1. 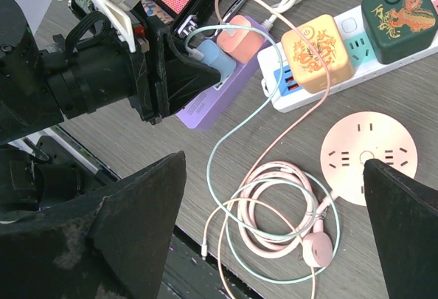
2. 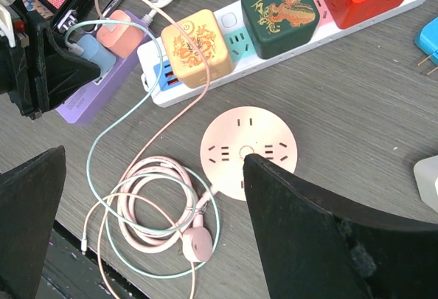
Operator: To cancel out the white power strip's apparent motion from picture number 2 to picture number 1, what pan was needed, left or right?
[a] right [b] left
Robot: a
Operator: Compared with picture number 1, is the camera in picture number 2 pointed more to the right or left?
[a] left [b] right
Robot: b
